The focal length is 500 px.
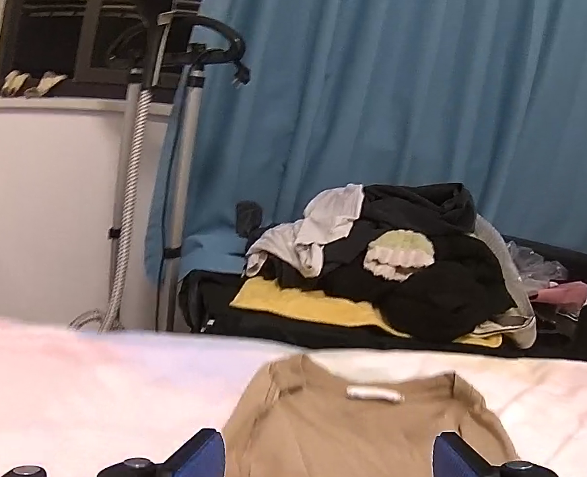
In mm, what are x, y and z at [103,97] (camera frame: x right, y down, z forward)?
(-591, -454, 1462)

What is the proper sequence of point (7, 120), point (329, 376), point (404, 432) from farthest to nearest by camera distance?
point (7, 120) > point (329, 376) > point (404, 432)

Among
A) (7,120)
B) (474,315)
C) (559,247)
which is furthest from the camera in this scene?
(559,247)

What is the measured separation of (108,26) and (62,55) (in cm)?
18.2

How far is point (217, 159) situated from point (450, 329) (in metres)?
0.802

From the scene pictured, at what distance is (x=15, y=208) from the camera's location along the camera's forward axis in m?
1.442

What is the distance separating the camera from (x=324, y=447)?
0.391 meters

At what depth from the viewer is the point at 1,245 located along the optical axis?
1456 mm

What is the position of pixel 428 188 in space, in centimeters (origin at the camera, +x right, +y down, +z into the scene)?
(34.9, -13.8, 128.8)

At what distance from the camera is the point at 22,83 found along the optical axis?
4.674ft

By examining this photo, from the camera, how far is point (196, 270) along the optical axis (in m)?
1.222

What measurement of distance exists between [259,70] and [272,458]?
1.214 metres

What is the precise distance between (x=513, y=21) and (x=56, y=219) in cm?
159.9

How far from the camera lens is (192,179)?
1.445m

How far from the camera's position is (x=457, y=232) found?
4.000 feet

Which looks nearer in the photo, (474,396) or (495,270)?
(474,396)

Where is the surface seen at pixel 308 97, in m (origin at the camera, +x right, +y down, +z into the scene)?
(0.040, -0.415, 1.439)

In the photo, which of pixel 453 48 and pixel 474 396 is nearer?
pixel 474 396

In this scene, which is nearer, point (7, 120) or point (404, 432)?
point (404, 432)

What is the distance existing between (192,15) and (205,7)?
0.214 metres

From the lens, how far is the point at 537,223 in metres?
1.685

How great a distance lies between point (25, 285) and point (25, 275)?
1.40 inches

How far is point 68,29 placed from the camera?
145.0cm
